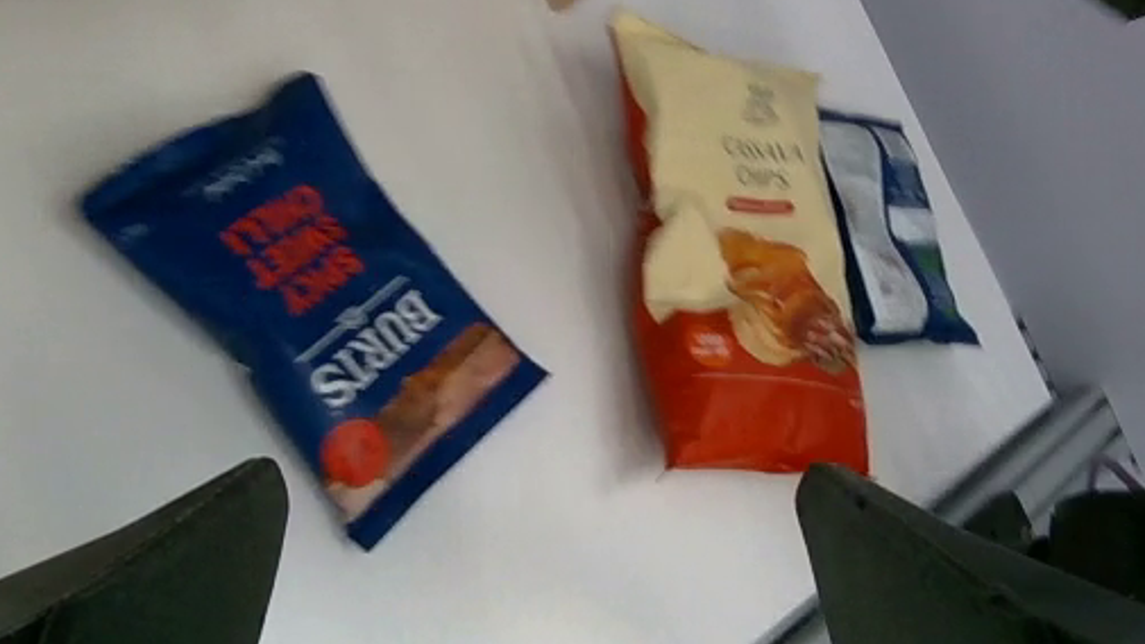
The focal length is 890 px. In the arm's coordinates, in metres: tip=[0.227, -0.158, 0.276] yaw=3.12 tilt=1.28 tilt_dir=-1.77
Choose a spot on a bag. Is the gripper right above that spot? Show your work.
Bag: at (255, 216)
Where the gripper would land: (212, 613)
Offset right in the picture ≈ -0.015 m, ignoring height (the point only appears right of the landing spot because of the viewpoint)
Offset up in the picture ≈ 0.164 m
Picture right, in the arm's axes = (cos(yaw), sin(yaw)) = (cos(3.12), sin(3.12)) = (-1.000, 0.022)
Picture up, in the arm's axes = (-sin(yaw), cos(yaw)) = (-0.022, -1.000)
Move = offset right × picture right + offset up × picture up = -0.015 × (-1.000, 0.022) + 0.164 × (-0.022, -1.000) = (0.011, -0.164) m
Target = tip + move = (0.227, -0.158) + (0.011, -0.164) = (0.238, -0.322) m
Distance to move = √(0.011² + (-0.164)²) = 0.164 m
Lined up (within 0.02 m)? 0.164 ≥ 0.02, so no
